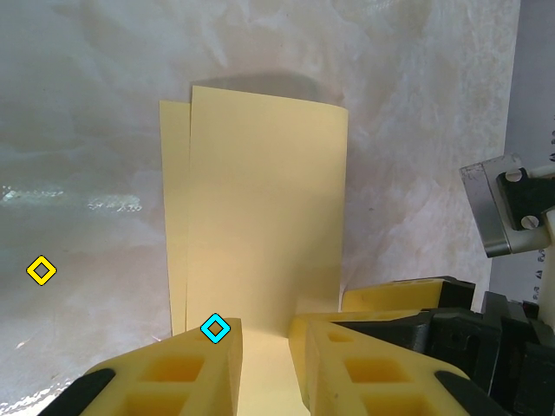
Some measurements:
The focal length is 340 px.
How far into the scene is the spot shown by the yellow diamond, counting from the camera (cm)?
11 cm
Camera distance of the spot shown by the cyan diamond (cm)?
8 cm
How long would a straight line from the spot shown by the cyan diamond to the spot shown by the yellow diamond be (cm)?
6 cm
